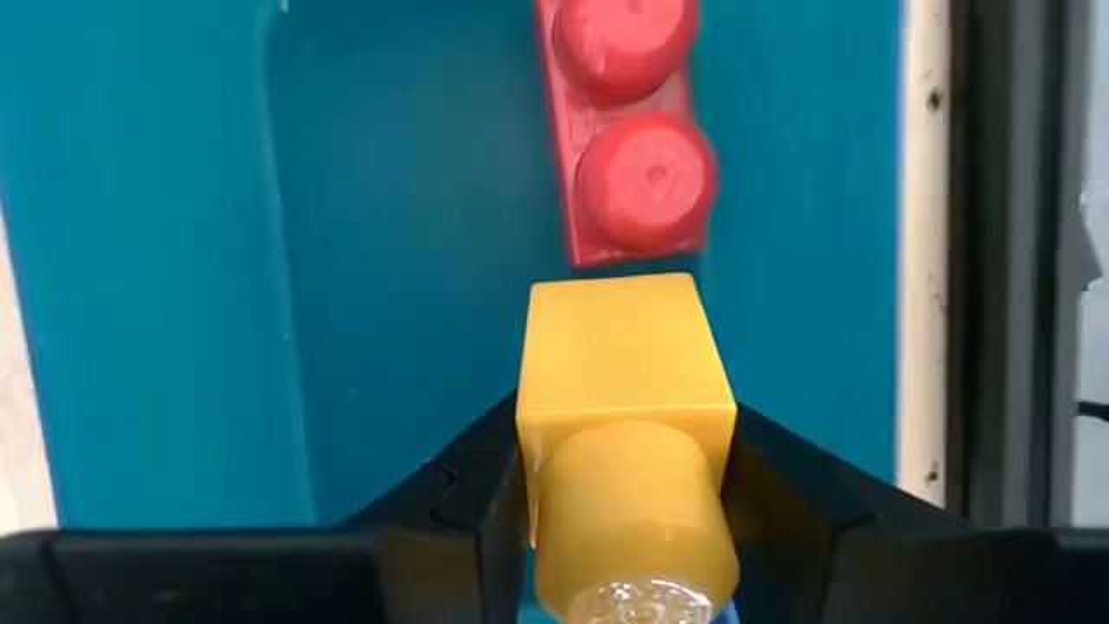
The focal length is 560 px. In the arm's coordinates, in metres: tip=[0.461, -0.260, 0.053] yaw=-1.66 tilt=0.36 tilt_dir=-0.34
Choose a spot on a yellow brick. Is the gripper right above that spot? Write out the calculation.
Yellow brick: pixel (619, 432)
Spot straight below the gripper: (612, 410)
Gap right in the picture ≈ -0.005 m
Gap up in the picture ≈ 0.004 m
Picture right, in the arm's axes = (cos(yaw), sin(yaw)) = (cos(-1.66), sin(-1.66)) = (-0.089, -0.996)
Picture up, in the arm's axes = (-sin(yaw), cos(yaw)) = (0.996, -0.089)
Move = gap right × picture right + gap up × picture up = -0.005 × (-0.089, -0.996) + 0.004 × (0.996, -0.089) = (0.004, 0.005) m
New position = tip + move = (0.461, -0.260) + (0.004, 0.005) = (0.465, -0.255) m
Length of the move = √(0.004² + 0.005²) = 0.006 m
Lined up (within 0.02 m)? 0.006 < 0.02, so yes
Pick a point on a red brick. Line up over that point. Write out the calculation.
Red brick: pixel (628, 120)
Spot straight below the gripper: (612, 410)
Gap right in the picture ≈ 0.003 m
Gap up in the picture ≈ 0.056 m
Picture right, in the arm's axes = (cos(yaw), sin(yaw)) = (cos(-1.66), sin(-1.66)) = (-0.089, -0.996)
Picture up, in the arm's axes = (-sin(yaw), cos(yaw)) = (0.996, -0.089)
Move = gap right × picture right + gap up × picture up = 0.003 × (-0.089, -0.996) + 0.056 × (0.996, -0.089) = (0.056, -0.008) m
New position = tip + move = (0.461, -0.260) + (0.056, -0.008) = (0.517, -0.268) m
Length of the move = √(0.056² + (-0.008)²) = 0.057 m
Already lined up (within 0.02 m)? 0.057 ≥ 0.02, so no
